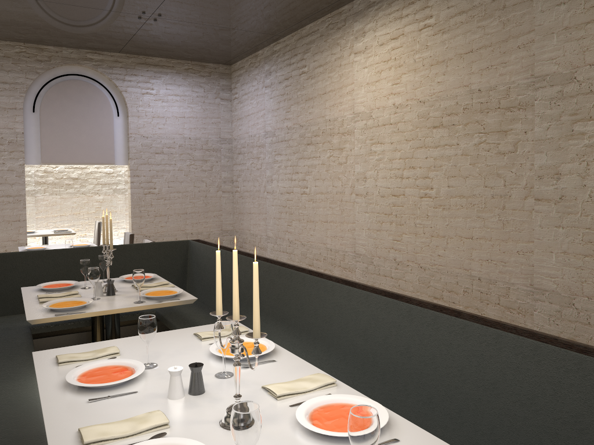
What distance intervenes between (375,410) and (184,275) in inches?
166

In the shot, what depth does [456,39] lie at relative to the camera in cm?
502

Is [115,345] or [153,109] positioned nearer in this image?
[115,345]

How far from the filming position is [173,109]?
30.8ft

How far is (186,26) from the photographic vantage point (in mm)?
7407

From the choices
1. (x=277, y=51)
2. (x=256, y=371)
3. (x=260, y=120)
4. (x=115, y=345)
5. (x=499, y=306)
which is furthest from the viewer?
(x=260, y=120)

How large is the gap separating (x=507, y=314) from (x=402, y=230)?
1531mm

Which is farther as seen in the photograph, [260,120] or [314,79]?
[260,120]

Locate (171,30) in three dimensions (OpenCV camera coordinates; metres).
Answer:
(-1.85, -2.52, 7.62)

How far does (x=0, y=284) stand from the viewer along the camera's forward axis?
4.53 m

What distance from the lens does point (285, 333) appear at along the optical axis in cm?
351

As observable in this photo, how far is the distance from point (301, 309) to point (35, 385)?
1.63 m

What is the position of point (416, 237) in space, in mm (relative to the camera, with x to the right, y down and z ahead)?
(1303, 401, 5590)

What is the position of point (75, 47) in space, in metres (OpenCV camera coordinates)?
(-3.66, -2.53, 8.49)

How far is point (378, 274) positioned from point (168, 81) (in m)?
5.49

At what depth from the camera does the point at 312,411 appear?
1.82 meters

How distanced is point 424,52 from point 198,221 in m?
5.68

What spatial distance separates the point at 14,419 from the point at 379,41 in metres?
5.16

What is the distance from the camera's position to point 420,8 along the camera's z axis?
5.44m

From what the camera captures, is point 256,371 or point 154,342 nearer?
point 256,371

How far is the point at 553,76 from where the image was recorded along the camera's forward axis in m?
4.16

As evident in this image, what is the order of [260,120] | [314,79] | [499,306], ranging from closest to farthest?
[499,306] → [314,79] → [260,120]

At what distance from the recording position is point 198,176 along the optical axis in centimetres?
965
